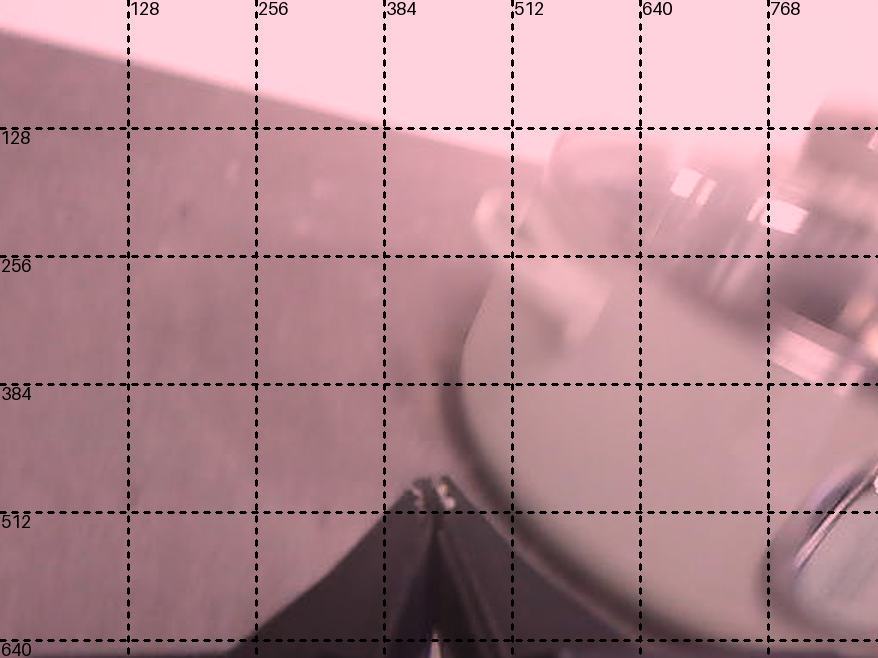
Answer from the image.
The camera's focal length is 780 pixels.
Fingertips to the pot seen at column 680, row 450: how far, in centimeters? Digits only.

17.1

